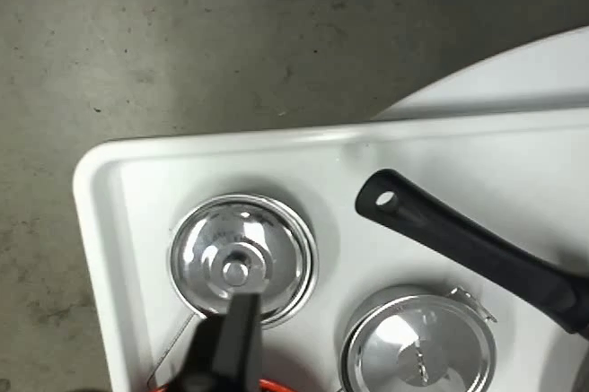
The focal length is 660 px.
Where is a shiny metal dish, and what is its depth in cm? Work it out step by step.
Position in the image: (417, 357)
Edge pixels: (343, 350), (493, 362)
Apparent span = sqrt((493 - 343)^2 + (362 - 350)^2) = 150 px
Physical span: about 10.2 cm
Distance from the camera = focal length * physical span / apparent span = 660 * 10.2 / 150 = 44.9 cm
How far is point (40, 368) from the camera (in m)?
1.351
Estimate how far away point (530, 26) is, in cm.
111.8
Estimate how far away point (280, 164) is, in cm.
43.2
